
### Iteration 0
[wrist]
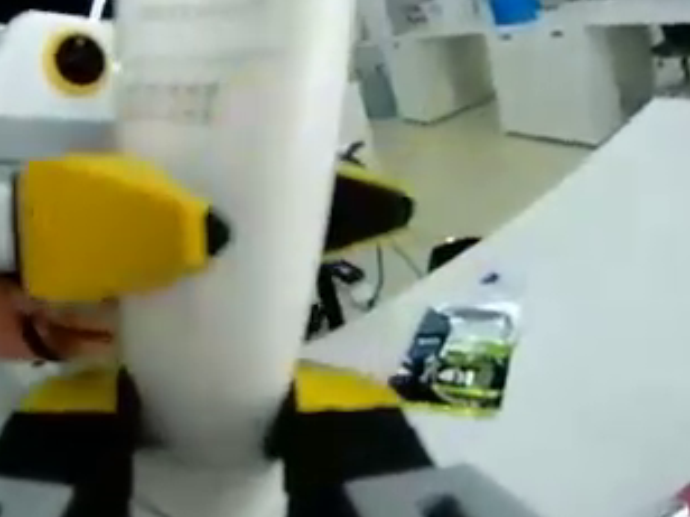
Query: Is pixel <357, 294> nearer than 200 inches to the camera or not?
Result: Yes
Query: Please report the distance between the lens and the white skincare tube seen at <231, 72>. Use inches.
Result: 2.8 inches
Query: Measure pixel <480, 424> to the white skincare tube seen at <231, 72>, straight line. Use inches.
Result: 15.4 inches

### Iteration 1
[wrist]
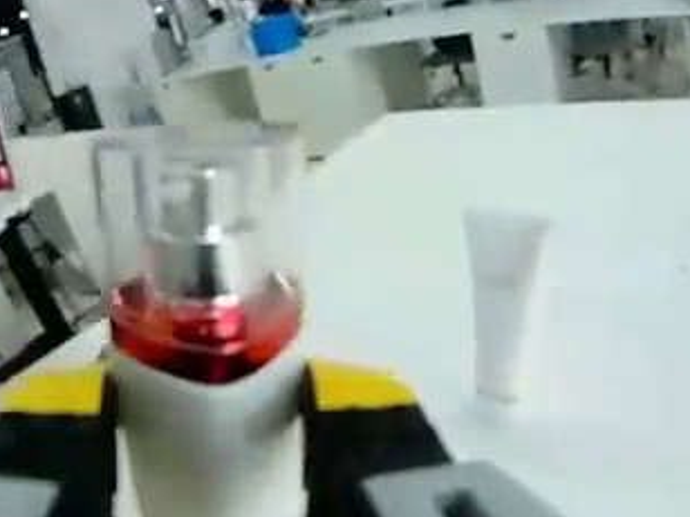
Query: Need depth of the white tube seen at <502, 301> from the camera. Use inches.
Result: 11.8 inches
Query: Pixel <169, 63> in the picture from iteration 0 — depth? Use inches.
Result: 2.8 inches
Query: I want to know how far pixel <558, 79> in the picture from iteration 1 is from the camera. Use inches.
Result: 87.2 inches

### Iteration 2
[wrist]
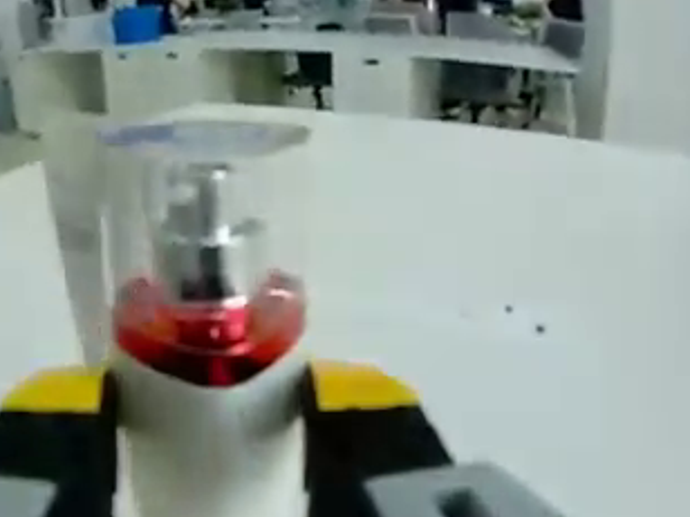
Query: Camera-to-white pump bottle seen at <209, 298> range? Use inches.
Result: 3.5 inches
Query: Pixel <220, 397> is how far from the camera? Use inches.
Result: 3.6 inches
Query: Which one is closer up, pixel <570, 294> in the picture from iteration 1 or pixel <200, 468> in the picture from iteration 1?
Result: Pixel <200, 468> in the picture from iteration 1
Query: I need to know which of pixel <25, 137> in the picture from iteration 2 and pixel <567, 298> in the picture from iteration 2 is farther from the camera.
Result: Pixel <25, 137> in the picture from iteration 2
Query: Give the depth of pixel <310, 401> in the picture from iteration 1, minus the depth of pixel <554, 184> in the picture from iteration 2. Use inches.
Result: -19.4 inches
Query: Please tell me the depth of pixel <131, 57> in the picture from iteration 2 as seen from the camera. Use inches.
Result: 94.3 inches
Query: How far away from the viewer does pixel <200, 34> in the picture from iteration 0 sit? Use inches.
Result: 2.7 inches
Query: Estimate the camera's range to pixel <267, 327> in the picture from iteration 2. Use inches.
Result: 3.7 inches
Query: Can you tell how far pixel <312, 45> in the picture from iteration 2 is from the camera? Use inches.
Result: 89.8 inches
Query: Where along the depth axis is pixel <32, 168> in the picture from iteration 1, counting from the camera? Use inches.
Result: 63.5 inches
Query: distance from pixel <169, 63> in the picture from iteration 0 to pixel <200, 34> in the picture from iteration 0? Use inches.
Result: 0.3 inches
